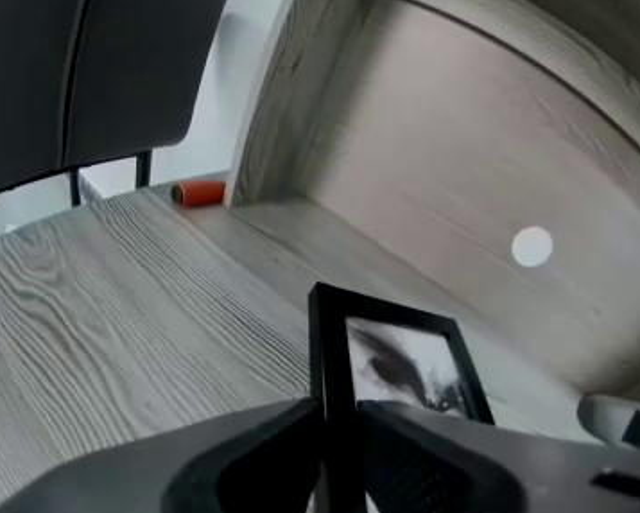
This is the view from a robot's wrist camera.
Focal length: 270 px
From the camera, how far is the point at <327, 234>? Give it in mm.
approximately 327 mm
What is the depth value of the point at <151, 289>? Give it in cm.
approximately 18 cm
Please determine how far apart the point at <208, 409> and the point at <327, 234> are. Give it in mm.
approximately 234 mm
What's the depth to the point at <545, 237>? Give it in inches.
approximately 10 in
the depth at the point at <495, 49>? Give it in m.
approximately 0.21 m
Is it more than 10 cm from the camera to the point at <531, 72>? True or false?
true
